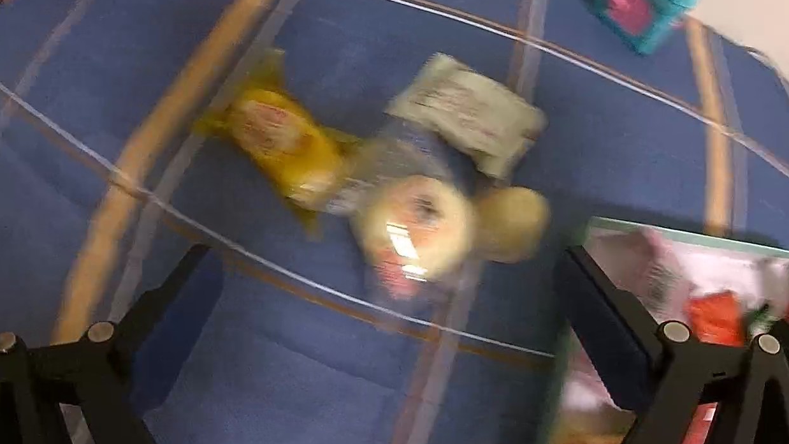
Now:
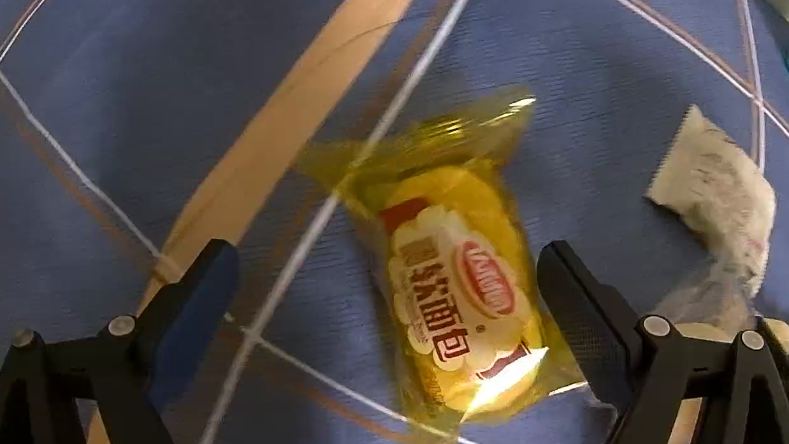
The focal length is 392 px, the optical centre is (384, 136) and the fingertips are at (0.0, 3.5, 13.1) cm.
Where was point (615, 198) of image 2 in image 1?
[358, 114]
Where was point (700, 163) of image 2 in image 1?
[430, 86]
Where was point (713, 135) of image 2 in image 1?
[450, 68]
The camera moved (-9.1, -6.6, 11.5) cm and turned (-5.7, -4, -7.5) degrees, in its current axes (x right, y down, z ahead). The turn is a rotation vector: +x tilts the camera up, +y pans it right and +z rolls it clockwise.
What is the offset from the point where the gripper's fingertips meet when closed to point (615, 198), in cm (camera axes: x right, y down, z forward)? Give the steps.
Same point in image 1: (358, 114)
Lens distortion: too large to triangulate
Estimated depth ~ 14.0 cm
Right of the camera ~ 9.5 cm
Down from the camera ~ 2.6 cm
From the fingertips = (right, down, depth) - fingertips = (9.5, 2.6, 14.0) - (0.0, 3.5, 13.1) = (9.5, -0.9, 0.9) cm
Between the fingers? no
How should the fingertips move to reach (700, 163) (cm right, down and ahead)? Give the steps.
Same point in image 1: (430, 86)
Lens distortion: too large to triangulate
Estimated depth ~ 13.7 cm
Right of the camera ~ 14.5 cm
Down from the camera ~ 1.3 cm
From the fingertips = (right, down, depth) - fingertips = (14.5, 1.3, 13.7) - (0.0, 3.5, 13.1) = (14.5, -2.2, 0.6) cm
Between the fingers? no
